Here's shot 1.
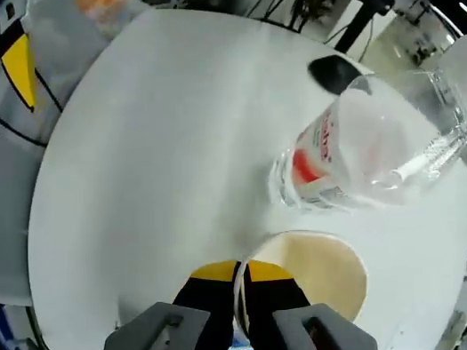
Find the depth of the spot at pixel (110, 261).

Around 5.3 inches.

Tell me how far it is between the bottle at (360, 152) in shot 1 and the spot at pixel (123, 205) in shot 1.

I'd say 7.0 inches.

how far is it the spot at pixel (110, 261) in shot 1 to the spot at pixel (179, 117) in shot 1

Roughly 6.2 inches in a straight line.

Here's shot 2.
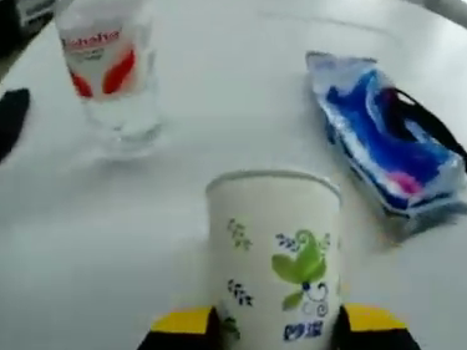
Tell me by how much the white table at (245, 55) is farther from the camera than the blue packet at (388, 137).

Close to 4.1 inches.

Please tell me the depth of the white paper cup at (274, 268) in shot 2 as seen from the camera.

I'd say 3.3 inches.

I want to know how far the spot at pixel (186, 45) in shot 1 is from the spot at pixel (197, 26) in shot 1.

roughly 2.1 inches

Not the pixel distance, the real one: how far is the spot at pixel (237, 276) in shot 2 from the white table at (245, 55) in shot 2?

Straight line: 10.7 inches.

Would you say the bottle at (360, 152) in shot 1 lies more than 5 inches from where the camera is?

no

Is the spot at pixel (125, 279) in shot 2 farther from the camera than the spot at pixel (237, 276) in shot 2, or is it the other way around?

The more distant is the spot at pixel (125, 279) in shot 2.

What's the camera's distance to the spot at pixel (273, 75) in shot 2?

10.7 inches.

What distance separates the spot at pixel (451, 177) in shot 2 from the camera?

Roughly 6.0 inches.

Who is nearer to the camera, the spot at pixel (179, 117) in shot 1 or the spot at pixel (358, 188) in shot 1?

That would be the spot at pixel (358, 188) in shot 1.

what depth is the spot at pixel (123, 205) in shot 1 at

Around 5.9 inches.

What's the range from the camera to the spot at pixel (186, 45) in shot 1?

Maybe 7.9 inches.

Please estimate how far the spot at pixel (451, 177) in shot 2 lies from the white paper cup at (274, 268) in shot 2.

My estimate is 6.7 inches.

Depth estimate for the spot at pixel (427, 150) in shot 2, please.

It's roughly 6.5 inches from the lens.

